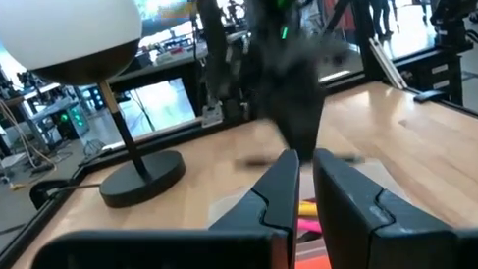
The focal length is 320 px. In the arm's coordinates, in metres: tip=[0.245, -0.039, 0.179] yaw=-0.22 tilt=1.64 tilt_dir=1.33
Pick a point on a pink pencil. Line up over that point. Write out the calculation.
Pink pencil: pixel (306, 226)
Where the gripper would land: below the image
Offset right in the image: about -0.023 m
Offset up in the image: about 0.198 m
Image right, in the arm's axes = (cos(yaw), sin(yaw)) = (cos(-0.22), sin(-0.22)) = (0.976, -0.218)
Image up, in the arm's axes = (-sin(yaw), cos(yaw)) = (0.218, 0.976)
Move = offset right * image right + offset up * image up = -0.023 * (0.976, -0.218) + 0.198 * (0.218, 0.976) = (0.021, 0.198) m
New position = tip + move = (0.245, -0.039) + (0.021, 0.198) = (0.266, 0.159) m
Distance to move = sqrt(0.021^2 + 0.198^2) = 0.199 m
Lined up to begin with (within 0.02 m)? 0.199 >= 0.02, so no
